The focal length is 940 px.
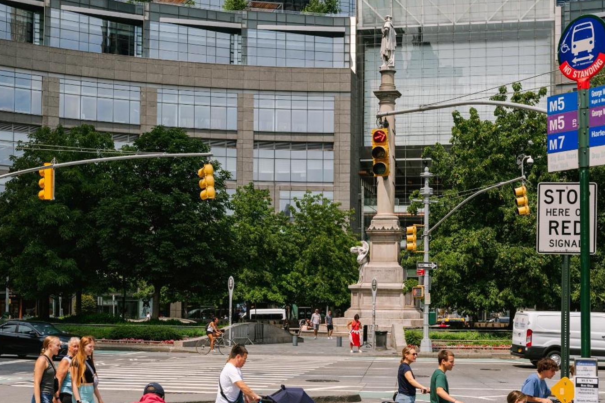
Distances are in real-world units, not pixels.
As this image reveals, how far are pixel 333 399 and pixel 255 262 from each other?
47.4 m

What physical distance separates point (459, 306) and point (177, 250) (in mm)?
15922

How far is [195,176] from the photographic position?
5585 cm

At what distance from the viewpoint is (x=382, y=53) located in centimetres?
5106

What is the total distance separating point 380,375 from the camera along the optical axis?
99.8 ft

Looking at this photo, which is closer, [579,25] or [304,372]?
[579,25]

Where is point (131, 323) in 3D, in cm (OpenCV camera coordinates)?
(-947, 678, 5172)

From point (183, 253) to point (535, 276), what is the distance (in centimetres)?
1929

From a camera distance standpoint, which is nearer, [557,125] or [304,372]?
[557,125]

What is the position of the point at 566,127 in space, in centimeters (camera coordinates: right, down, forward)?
(260, -73, 933)

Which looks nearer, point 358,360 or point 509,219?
point 358,360

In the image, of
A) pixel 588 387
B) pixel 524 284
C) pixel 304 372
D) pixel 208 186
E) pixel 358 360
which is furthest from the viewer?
pixel 524 284

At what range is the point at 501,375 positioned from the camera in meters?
31.0

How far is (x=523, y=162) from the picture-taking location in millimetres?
44600

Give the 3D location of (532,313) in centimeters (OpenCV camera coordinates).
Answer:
(813, 395, 3347)

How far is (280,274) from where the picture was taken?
72.1m

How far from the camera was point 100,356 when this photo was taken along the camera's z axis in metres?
40.0

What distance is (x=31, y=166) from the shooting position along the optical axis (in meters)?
55.4

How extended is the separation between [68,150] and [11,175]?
2402 cm

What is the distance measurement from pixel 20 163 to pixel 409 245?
27.2 metres

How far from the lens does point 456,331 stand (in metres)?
46.4

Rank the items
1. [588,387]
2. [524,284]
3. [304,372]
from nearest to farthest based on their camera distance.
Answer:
[588,387] → [304,372] → [524,284]

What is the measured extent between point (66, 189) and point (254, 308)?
1132 inches
